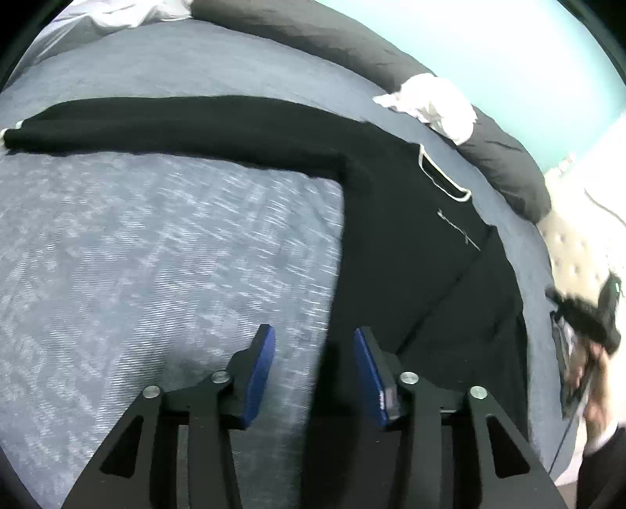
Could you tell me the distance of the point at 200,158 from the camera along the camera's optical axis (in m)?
0.170

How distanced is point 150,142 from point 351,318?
0.707ft

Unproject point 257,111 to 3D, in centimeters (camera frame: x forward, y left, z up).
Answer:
(21.4, 5.9, 16.5)

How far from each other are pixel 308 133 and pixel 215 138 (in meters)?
0.101

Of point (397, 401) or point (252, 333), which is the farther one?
point (252, 333)

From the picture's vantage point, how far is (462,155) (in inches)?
29.02

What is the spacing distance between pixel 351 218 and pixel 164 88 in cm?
28.6

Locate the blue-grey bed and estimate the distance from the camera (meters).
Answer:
[157,255], 0.125 meters

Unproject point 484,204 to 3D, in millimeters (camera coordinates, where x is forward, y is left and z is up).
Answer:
(567, -514, 184)

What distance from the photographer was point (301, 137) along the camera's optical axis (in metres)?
0.217

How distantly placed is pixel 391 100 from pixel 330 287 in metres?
0.653

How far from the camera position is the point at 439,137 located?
68.8 cm

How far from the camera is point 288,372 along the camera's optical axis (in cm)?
13.4

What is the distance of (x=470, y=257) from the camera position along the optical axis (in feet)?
1.025

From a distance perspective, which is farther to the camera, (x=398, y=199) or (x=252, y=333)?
(x=398, y=199)

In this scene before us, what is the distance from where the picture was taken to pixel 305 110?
0.262 m

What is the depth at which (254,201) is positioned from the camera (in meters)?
0.178

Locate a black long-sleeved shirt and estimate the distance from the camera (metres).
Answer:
(411, 243), 0.242 metres

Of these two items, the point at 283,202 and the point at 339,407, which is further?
the point at 283,202
